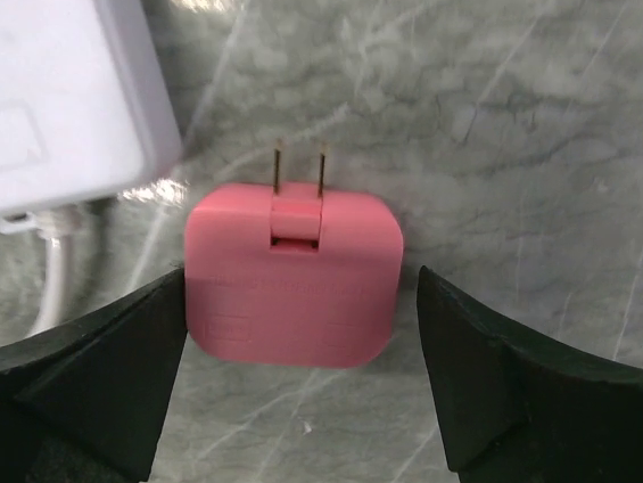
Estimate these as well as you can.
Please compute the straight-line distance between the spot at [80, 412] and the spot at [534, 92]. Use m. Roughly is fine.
0.14 m.
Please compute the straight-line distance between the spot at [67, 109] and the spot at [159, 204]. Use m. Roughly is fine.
0.04 m.
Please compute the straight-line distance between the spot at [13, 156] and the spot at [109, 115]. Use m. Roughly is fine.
0.03 m.
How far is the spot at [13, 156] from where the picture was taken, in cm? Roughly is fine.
11 cm.
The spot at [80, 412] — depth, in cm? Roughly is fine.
8 cm.
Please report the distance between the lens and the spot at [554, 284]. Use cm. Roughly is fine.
16 cm.
